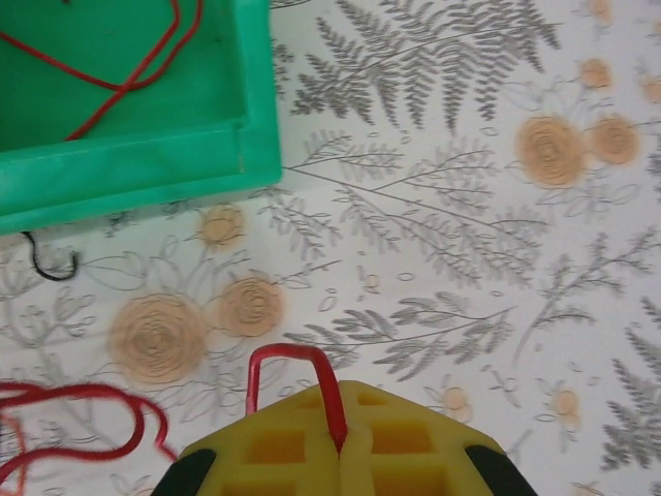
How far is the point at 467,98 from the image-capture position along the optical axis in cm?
21.0

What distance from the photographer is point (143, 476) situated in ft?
0.535

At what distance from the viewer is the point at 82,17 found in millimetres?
180

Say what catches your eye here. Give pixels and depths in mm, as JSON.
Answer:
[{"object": "green bin", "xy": [133, 165], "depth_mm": 140}]

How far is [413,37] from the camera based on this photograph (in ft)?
0.689

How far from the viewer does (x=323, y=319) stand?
183 mm

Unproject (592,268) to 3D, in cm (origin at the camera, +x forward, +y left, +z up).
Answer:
(20.9, -13.5, -1.1)

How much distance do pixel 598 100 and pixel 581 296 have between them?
0.111m

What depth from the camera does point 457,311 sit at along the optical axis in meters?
0.194

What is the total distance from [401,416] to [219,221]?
0.133 metres

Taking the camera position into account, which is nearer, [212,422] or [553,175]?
[212,422]

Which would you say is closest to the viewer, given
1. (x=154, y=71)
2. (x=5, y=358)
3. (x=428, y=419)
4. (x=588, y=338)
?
(x=428, y=419)

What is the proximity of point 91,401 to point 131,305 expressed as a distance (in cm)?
4.1

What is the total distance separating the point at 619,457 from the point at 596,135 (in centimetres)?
16.7

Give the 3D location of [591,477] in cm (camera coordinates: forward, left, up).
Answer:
(19.3, -12.5, -11.2)

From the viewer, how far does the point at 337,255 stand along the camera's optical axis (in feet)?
0.618

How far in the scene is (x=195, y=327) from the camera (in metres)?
0.174

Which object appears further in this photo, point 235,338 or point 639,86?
point 639,86
